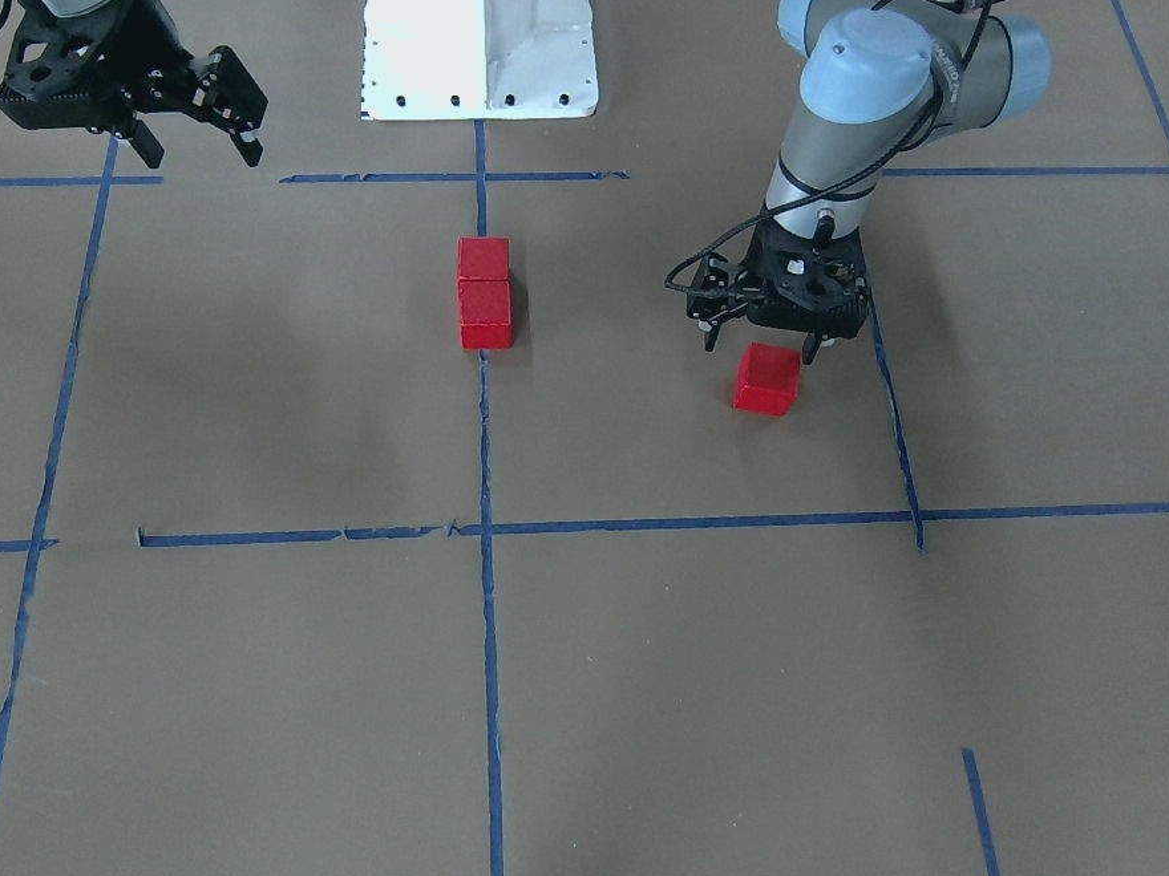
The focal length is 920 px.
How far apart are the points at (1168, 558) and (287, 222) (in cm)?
92.1
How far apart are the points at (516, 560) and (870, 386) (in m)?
0.397
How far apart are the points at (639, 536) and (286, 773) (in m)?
0.359
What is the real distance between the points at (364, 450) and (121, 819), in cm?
35.8
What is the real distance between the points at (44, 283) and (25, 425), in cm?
15.7
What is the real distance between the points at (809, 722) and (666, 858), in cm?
16.6
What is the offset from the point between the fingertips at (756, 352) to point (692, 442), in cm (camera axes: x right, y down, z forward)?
-5.6, 8.5, 2.5
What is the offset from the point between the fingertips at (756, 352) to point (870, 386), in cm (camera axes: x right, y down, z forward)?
12.8, 3.0, 6.0
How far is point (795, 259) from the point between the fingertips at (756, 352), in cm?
15.7
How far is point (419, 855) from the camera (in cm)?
72.6
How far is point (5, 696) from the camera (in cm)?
75.6
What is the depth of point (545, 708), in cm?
77.7
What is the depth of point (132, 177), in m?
0.973
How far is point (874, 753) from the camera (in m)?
0.774
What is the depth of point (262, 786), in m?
0.743
